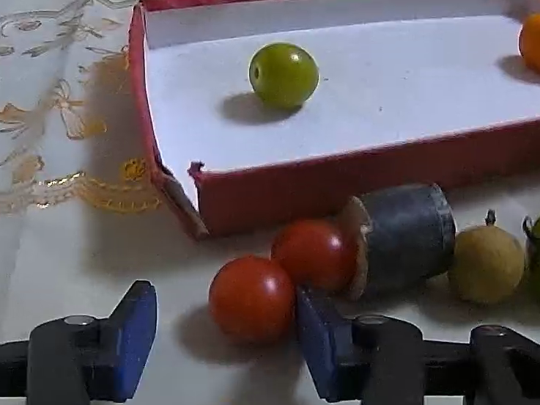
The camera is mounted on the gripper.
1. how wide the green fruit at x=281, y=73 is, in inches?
1.4
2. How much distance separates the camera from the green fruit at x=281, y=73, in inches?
10.3
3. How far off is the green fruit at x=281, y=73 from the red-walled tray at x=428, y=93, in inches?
3.5
